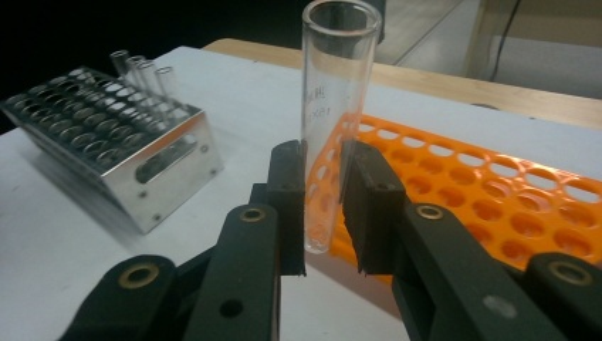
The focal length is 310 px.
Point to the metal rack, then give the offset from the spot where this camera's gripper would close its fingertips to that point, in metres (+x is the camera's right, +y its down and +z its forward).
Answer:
(107,142), offset (-0.172, -0.030, 0.146)

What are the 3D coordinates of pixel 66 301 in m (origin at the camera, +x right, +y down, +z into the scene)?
(-0.182, 0.102, 0.238)

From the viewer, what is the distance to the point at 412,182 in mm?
224

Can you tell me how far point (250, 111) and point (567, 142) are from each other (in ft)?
1.143

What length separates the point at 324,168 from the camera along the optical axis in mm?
84

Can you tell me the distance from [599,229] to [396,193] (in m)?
0.184

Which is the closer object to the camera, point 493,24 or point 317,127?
point 317,127

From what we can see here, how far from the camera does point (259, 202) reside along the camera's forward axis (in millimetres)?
88

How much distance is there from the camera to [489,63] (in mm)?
1370

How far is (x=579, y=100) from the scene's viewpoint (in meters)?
0.377

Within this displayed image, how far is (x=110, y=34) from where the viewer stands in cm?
68.4

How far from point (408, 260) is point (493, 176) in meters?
0.181

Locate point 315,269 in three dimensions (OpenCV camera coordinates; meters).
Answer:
(0.012, 0.075, 0.235)

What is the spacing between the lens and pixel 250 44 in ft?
2.069

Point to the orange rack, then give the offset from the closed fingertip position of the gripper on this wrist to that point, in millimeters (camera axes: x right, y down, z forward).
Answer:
[497, 192], offset (126, 9, 98)

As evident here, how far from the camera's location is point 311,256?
0.243m

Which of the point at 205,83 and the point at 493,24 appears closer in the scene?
the point at 205,83

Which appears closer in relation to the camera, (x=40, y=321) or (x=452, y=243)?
(x=452, y=243)

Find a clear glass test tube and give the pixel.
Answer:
[330,121]

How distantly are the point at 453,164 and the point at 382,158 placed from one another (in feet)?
0.538
